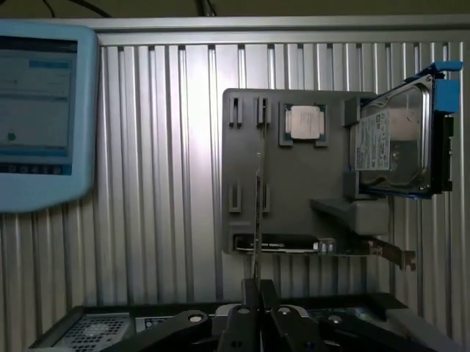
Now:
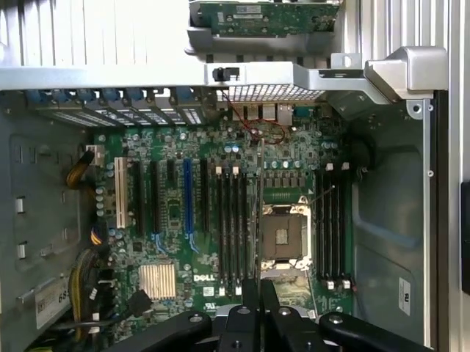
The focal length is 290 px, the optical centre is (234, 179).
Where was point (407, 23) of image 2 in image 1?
[438, 215]
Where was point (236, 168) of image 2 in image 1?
out of view
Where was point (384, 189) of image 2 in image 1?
out of view
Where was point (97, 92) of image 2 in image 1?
out of view
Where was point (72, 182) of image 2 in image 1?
out of view
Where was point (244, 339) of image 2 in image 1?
on the gripper
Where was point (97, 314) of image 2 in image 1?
out of view
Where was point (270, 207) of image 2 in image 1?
out of view
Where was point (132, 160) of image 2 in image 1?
out of view
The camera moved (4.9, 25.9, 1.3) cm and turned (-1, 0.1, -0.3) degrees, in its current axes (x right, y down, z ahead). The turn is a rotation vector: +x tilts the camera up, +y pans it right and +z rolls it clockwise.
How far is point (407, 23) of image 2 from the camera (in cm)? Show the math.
Same point in image 1: (438, 215)
Lens distortion: small
With the camera's turn undone = (438, 215) rotated by (1, -0.1, 0.3) degrees = (437, 211)
Shift in y = 211 − 23 = 188 px
Pixels from centre = 211 − 179 = 32 px
Depth = (focal length × move down − pixels from centre × move ahead) ÷ shift = (290 × 25.9 − 32 × 1.3) ÷ 188 = (7511 − 41.6) ÷ 188 = 7469.4 ÷ 188 = 39.7 cm
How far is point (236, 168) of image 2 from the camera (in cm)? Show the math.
Same point in image 1: out of view, so can't triangulate
Estimated depth ≈ 34.8 cm
